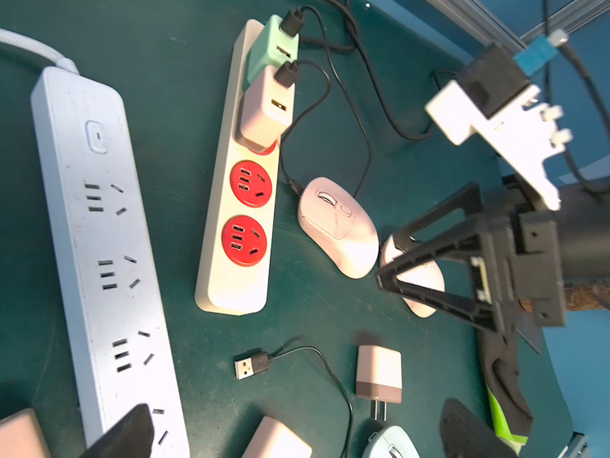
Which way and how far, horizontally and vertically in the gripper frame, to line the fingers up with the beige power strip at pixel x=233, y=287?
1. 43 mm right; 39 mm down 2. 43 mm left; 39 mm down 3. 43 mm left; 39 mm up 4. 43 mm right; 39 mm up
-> 2
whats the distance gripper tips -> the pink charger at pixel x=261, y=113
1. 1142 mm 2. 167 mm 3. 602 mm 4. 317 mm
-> 2
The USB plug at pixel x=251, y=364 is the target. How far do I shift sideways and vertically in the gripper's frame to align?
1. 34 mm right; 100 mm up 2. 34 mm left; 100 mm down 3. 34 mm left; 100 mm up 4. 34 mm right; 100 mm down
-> 2
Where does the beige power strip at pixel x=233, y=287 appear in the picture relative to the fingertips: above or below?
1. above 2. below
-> 1
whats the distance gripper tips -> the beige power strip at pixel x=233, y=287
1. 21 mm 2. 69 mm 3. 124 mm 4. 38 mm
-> 3
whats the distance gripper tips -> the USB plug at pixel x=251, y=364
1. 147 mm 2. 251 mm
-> 1
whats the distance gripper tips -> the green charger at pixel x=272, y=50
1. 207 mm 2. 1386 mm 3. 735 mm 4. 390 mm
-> 1
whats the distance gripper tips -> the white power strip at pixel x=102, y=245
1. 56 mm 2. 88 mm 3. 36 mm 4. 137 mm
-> 4
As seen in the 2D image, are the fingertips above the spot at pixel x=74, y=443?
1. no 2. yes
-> 2
